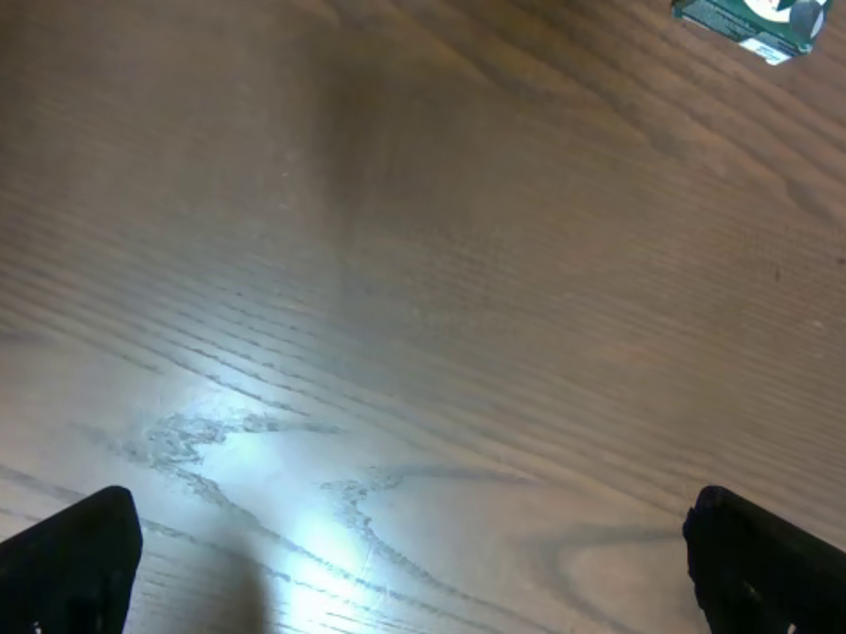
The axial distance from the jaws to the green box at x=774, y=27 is 22 centimetres.
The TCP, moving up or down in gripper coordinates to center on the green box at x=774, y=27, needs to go 8 centimetres up.
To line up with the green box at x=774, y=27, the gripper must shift right.
